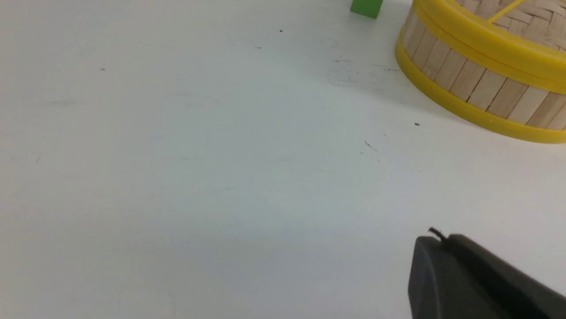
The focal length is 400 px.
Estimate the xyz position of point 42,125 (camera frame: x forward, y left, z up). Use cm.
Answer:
(28.6, 17.3, 2.8)

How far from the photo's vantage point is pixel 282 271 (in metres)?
0.24

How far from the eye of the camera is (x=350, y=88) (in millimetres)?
403

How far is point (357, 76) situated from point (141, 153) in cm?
24.2

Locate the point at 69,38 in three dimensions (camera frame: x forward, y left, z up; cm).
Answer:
(37.1, 19.9, 11.7)

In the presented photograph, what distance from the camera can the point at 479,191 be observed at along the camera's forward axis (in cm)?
32.6

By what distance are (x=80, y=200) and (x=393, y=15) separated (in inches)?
19.04

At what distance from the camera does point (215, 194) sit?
27.1 centimetres

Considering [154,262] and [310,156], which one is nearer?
[154,262]

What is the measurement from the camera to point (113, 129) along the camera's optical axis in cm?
29.7

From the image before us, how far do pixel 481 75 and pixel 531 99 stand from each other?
48 millimetres

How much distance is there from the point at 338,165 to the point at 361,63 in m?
0.18

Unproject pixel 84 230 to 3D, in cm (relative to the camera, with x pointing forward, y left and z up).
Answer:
(23.3, 11.6, -3.8)

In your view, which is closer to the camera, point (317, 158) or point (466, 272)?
point (466, 272)

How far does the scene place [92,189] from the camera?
10.02 inches

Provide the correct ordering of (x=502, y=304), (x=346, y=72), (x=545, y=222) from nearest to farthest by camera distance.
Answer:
(x=502, y=304) → (x=545, y=222) → (x=346, y=72)

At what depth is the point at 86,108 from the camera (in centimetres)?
30.8

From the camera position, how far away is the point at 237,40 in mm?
431

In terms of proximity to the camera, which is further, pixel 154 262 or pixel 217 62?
pixel 217 62

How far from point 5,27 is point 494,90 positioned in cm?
45.2

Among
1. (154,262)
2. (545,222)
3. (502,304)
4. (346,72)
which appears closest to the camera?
(502,304)

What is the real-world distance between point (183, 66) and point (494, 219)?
0.968ft

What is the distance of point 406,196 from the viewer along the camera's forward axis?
1.001 feet
